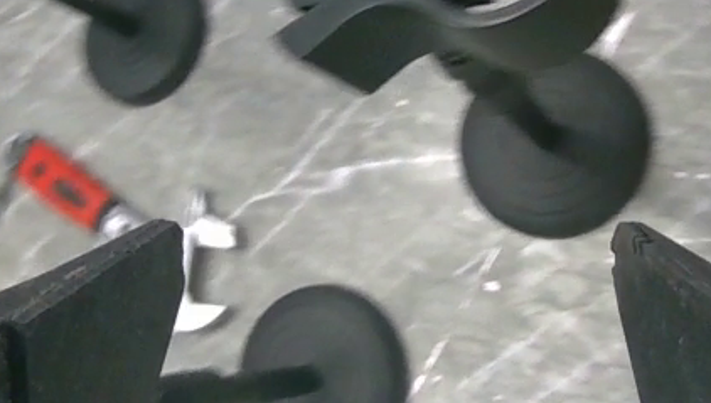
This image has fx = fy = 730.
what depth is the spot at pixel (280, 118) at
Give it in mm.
approximately 501mm
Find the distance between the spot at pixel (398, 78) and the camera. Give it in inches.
approximately 18.3in
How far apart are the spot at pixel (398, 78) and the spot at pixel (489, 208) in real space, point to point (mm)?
approximately 107mm
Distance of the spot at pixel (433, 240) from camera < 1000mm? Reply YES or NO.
YES
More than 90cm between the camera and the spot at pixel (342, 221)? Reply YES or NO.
NO
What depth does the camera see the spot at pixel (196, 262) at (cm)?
approximately 51.2cm
